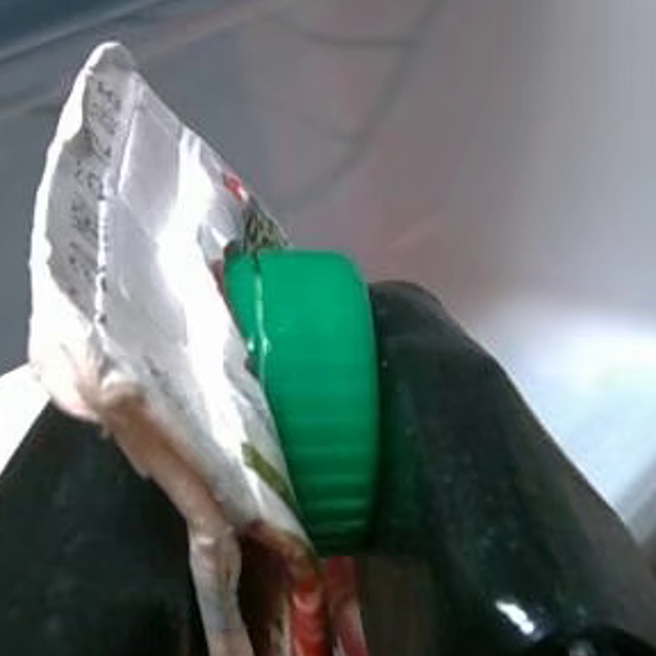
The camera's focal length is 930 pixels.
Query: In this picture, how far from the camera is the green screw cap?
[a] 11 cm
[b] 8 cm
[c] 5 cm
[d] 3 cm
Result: [b] 8 cm
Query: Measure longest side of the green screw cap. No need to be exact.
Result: 2 cm
